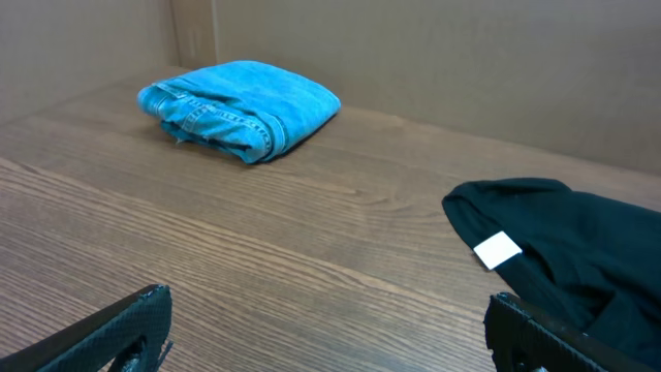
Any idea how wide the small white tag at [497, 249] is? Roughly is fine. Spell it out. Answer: twenty-six millimetres
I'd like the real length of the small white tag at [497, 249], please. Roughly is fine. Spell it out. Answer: thirty-seven millimetres
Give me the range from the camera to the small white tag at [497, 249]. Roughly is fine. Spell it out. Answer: three hundred thirty-six millimetres
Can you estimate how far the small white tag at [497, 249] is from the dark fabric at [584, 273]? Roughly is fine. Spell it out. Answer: seventy-three millimetres
